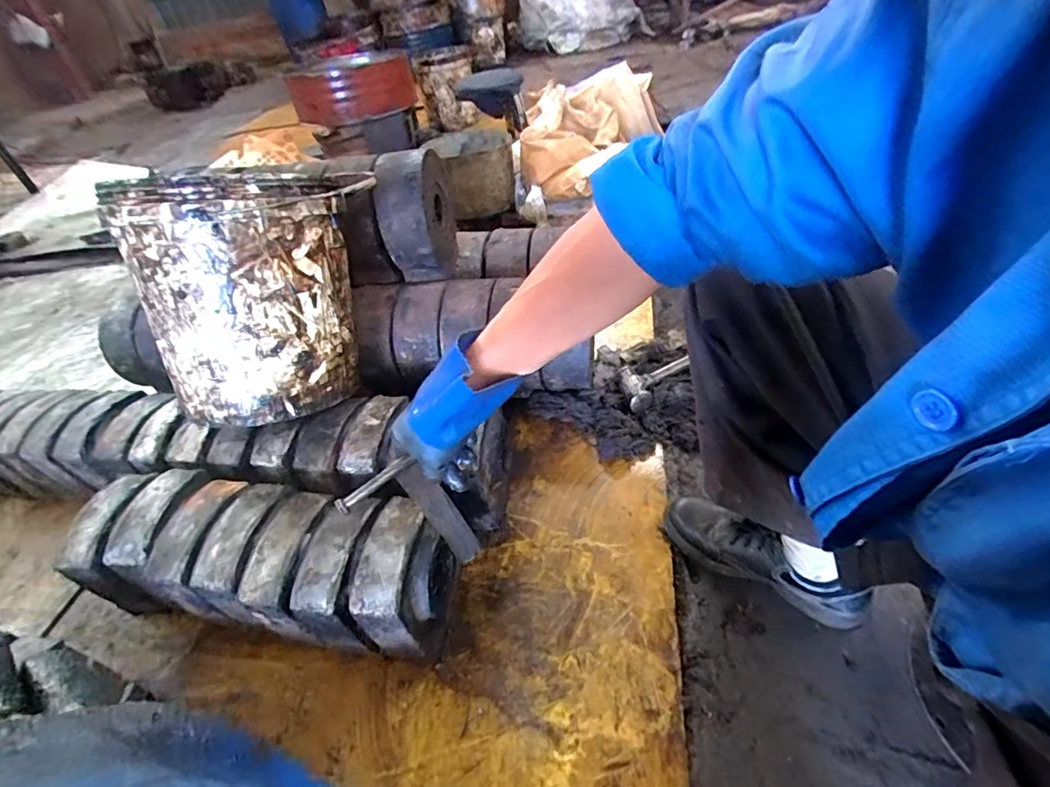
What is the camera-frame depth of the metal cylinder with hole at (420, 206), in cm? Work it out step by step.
Opposite edges: (402, 151), (425, 282)
Physical span across the line of sight: about 25.0 cm
Apparent span = sqrt((425 - 402)^2 + (282 - 151)^2) = 133 px
Focal length: about 500 px
Depth = focal length * physical span / apparent span = 500 * 25.0 / 133 = 94.0 cm
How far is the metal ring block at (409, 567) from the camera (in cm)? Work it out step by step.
Opposite edges: (410, 499), (381, 651)
Physical span across the line of sight: about 20.3 cm
Apparent span = sqrt((410 - 381)^2 + (651 - 499)^2) = 155 px
Depth = focal length * physical span / apparent span = 500 * 20.3 / 155 = 65.5 cm
